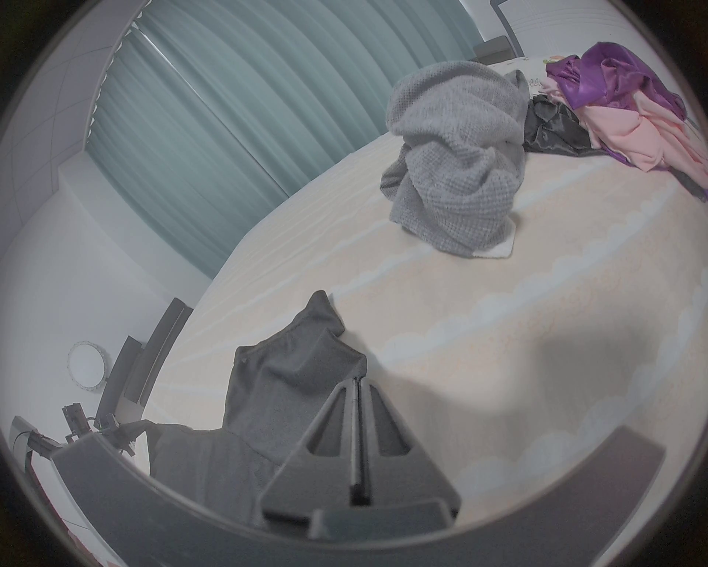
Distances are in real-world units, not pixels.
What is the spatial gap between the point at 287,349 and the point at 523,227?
0.705 ft

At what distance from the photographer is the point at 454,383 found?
83mm

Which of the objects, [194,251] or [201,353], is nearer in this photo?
[201,353]

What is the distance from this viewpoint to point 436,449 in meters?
0.068

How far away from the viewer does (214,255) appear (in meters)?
1.897

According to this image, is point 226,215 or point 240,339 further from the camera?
point 226,215

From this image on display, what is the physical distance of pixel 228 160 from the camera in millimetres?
1174

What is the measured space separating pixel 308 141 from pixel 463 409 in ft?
4.806

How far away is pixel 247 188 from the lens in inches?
52.53

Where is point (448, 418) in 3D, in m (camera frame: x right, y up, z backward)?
(0.046, -0.064, -0.074)

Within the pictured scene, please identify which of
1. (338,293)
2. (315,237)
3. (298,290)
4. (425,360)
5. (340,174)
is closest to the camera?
(425,360)

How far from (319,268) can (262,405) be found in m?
0.163

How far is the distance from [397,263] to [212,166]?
6.085 ft

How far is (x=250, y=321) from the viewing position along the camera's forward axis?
266 millimetres

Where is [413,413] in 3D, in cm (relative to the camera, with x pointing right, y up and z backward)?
(3.1, -6.7, -8.5)

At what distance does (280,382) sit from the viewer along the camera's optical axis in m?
0.141

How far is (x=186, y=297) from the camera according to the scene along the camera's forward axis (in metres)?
1.826

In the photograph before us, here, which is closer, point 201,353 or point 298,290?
point 298,290

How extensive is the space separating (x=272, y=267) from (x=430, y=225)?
316 mm

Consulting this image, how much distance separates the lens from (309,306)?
0.556 ft

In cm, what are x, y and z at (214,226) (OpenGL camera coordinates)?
(-140.8, 57.8, -162.1)

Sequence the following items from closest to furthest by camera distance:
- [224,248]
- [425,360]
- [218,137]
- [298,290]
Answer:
[425,360] < [298,290] < [218,137] < [224,248]

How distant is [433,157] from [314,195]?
0.586 meters
